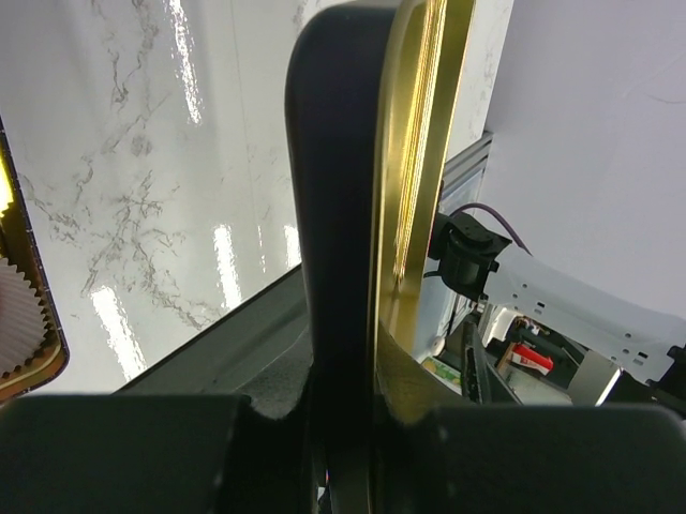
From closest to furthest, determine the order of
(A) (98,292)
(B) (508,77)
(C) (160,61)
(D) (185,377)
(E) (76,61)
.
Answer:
(E) (76,61)
(C) (160,61)
(A) (98,292)
(D) (185,377)
(B) (508,77)

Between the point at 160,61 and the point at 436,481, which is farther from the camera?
the point at 160,61

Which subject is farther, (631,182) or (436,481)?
(631,182)

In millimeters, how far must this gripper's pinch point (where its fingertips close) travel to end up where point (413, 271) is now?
110

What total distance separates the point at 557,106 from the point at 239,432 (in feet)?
2.554

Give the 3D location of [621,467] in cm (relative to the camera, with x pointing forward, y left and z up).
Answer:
(3.0, -2.0, -1.5)

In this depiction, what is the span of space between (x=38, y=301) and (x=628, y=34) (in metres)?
0.740

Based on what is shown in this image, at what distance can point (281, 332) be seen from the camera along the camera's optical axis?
0.450 m

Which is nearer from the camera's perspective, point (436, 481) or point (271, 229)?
point (436, 481)

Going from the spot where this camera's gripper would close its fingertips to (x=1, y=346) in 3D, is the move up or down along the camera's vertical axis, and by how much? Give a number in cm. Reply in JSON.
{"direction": "down", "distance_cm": 2.4}

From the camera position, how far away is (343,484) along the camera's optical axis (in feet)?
0.317

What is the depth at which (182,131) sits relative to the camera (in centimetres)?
26.3

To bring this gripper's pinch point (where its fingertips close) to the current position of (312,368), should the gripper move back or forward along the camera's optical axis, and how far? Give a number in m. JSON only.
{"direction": "back", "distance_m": 0.063}

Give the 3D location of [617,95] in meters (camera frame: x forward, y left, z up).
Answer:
(0.621, -0.402, 0.244)

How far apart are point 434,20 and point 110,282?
238mm

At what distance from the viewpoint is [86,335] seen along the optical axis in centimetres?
26.7

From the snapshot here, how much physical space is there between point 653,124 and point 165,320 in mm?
703

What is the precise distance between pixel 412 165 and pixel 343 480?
0.151 m

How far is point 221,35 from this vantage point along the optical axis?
257 millimetres

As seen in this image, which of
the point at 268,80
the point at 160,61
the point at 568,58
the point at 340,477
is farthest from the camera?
the point at 568,58

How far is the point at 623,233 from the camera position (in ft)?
2.325

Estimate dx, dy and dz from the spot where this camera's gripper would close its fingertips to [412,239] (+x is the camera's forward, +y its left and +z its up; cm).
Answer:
(9.4, -3.8, 3.0)

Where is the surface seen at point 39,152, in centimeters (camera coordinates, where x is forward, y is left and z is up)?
(20.4, 15.3, 5.2)

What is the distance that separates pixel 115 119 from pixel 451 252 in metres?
0.393

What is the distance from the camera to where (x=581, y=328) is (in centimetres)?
44.6

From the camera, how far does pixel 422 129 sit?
0.206m

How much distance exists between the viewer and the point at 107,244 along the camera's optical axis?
253 mm
